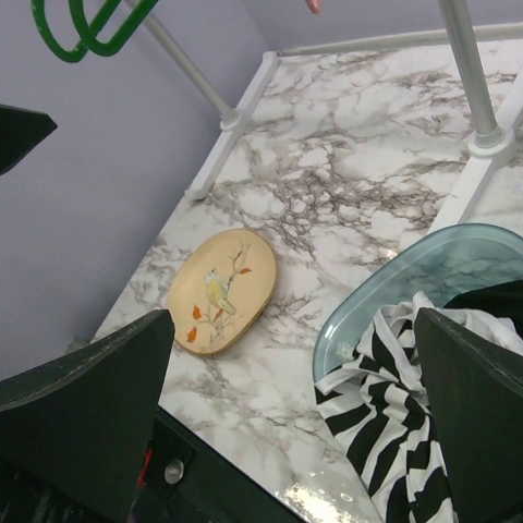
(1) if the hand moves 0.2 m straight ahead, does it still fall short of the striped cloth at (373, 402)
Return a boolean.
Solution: False
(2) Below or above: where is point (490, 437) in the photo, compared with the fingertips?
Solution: Below
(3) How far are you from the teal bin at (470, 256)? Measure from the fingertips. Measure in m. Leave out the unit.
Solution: 0.319
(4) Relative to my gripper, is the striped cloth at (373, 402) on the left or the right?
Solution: right
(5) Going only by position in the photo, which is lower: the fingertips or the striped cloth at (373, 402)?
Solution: The striped cloth at (373, 402)
